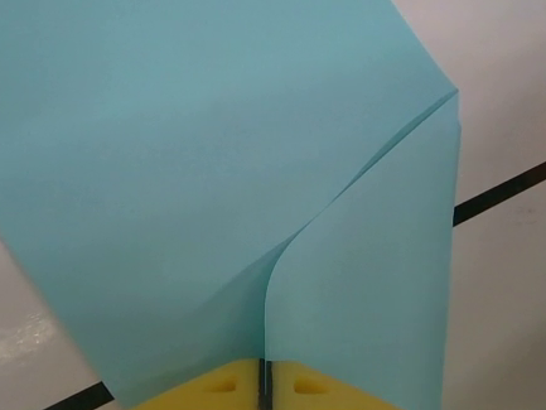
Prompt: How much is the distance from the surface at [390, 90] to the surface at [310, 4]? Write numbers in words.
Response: One inch.

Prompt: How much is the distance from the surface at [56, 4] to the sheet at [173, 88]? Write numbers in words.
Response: One inch.

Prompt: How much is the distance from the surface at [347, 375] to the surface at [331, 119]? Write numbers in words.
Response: Two inches.

